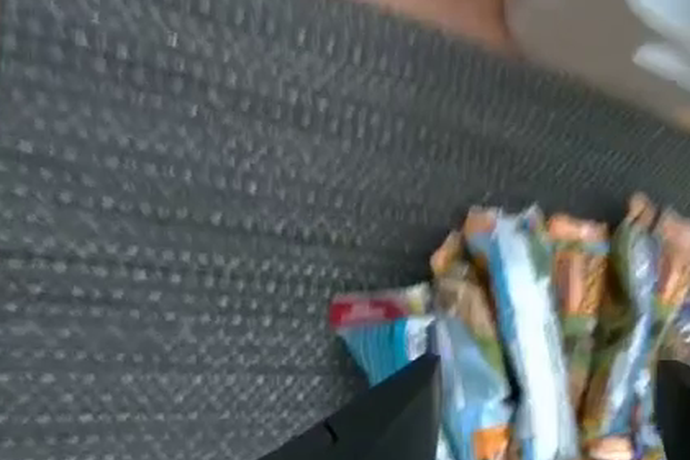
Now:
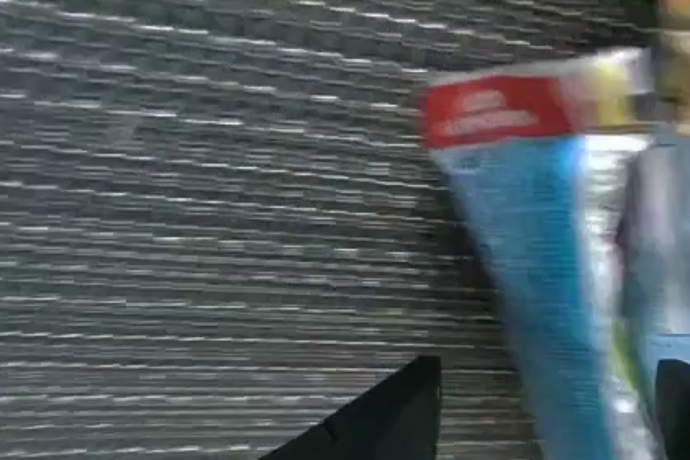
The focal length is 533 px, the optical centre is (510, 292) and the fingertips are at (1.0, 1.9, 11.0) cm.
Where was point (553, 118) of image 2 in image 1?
[392, 311]
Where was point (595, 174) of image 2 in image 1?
[414, 334]
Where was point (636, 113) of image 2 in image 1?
[431, 309]
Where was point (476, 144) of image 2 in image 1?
[358, 325]
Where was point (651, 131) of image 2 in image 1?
[438, 316]
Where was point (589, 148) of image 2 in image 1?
[408, 322]
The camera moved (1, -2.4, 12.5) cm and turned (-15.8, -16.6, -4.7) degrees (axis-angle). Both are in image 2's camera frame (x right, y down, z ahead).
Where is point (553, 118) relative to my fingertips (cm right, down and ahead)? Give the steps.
In image 1: (392, 311)
Lens distortion: small
Without the rotation = (392, 311) rotated by (15.8, 16.6, 4.7) degrees = (553, 158)
Parallax in y = 158 - 118 = 40 px
Pixels from centre = 158 - 292 = -134 px
Depth = (focal length * move down - pixels from centre * move ahead) / parallax = (533 * (-2.4) - (-134) * 12.5) / 40 = (-1279.2 - (-1675)) / 40 = 395.8 / 40 = 9.9 cm
Right of the camera = (x - centre x) * depth / focal length = (553 - 510) * 9.9 / 533 = 0.8 cm
Down from the camera = (y - centre y) * depth / focal length = (118 - 292) * 9.9 / 533 = -3.2 cm
Offset = (right, down, depth) - fingertips = (0.8, -3.2, 9.9) - (1.0, 1.9, 11.0) = (-0.2, -5.1, -1.1) cm
Between the fingers? no
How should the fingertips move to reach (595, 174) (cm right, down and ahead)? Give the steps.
In image 1: (414, 334)
Lens distortion: small, but the shift is too small to rely on once the turn is undone
Estimated depth ~ 9.7 cm
Right of the camera = (x - centre x) * depth / focal length = (595 - 510) * 9.7 / 533 = 1.5 cm
Down from the camera = (y - centre y) * depth / focal length = (174 - 292) * 9.7 / 533 = -2.1 cm
Offset = (right, down, depth) - fingertips = (1.5, -2.1, 9.7) - (1.0, 1.9, 11.0) = (0.5, -4.0, -1.3) cm
Between the fingers? no
